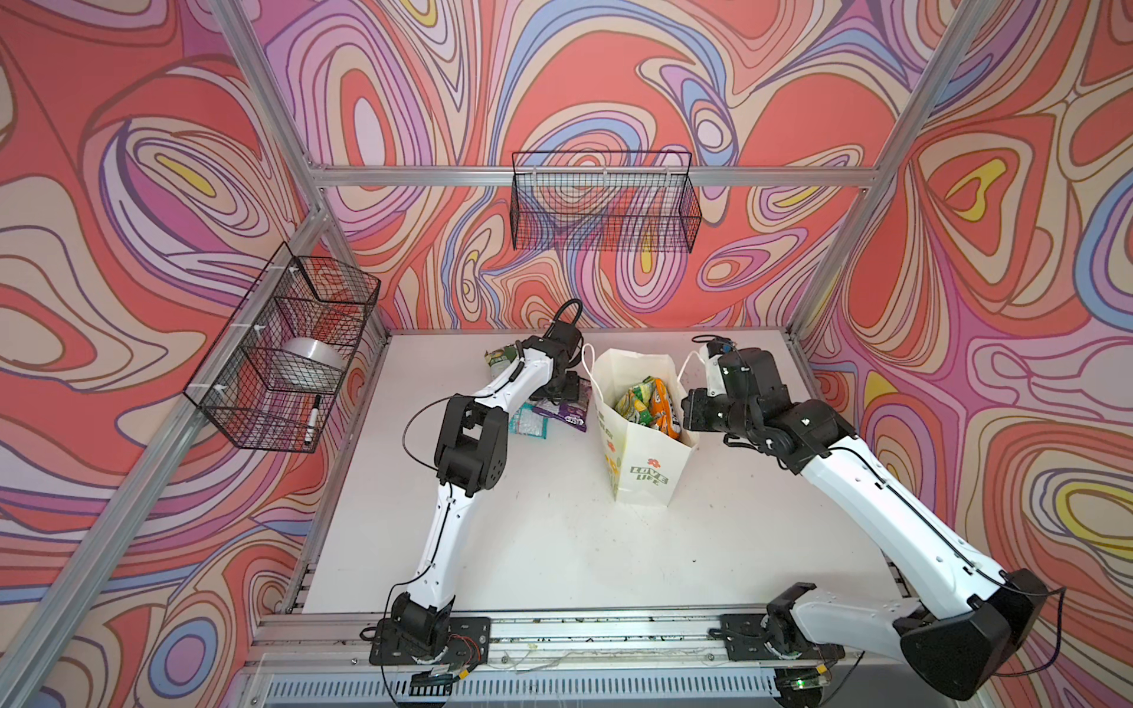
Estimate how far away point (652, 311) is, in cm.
123.7
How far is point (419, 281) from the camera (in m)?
1.147
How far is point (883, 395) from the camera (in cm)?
92.8
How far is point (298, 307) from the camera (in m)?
0.766
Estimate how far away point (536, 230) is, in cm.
105.2
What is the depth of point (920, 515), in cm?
43.8
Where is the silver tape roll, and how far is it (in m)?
(315, 353), 0.748 m
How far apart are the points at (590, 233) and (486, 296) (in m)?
0.341
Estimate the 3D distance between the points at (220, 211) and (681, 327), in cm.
106.7
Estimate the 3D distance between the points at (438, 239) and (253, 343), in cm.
48.5
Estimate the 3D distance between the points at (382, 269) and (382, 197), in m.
0.202
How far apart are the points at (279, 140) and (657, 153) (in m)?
0.755
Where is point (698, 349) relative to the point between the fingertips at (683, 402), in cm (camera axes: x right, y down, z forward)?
0.9, -9.0, -5.9
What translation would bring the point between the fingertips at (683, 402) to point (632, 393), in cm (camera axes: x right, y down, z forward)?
-7.7, -1.0, 10.1
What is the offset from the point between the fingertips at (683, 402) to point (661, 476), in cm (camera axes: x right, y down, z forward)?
-3.1, 14.1, 3.8
